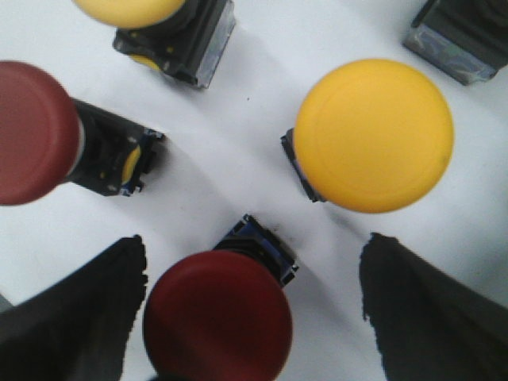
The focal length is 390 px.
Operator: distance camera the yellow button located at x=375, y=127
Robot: 94 mm
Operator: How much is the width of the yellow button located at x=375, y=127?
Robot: 38 mm
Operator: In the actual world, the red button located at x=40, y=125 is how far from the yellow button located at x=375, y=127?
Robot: 83 mm
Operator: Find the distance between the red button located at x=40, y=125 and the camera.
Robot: 99 mm
